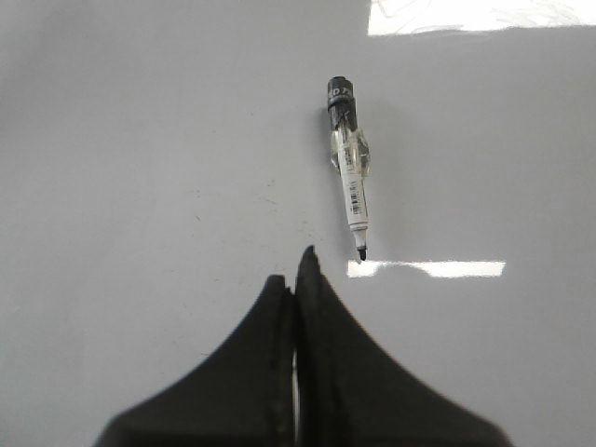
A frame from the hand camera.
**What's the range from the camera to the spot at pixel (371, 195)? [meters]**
roughly 0.347 meters

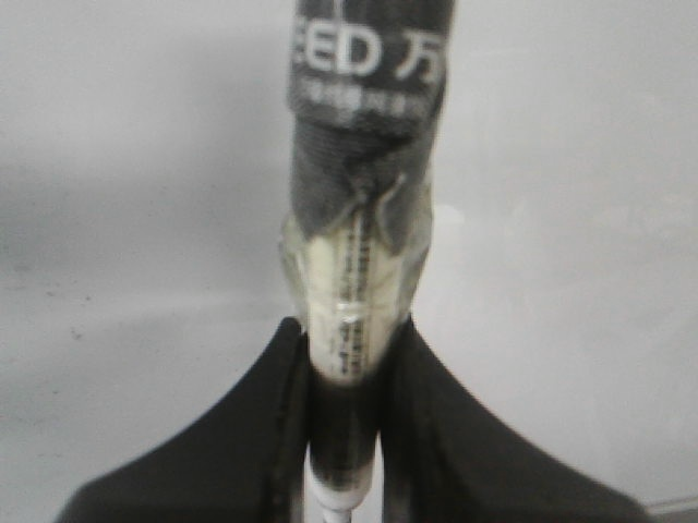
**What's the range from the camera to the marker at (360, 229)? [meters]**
roughly 0.076 meters

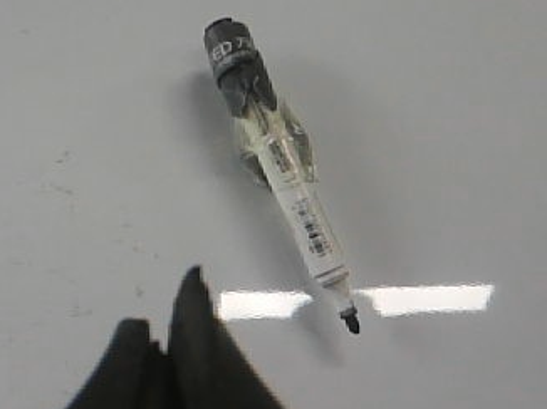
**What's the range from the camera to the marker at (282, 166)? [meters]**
roughly 0.330 meters

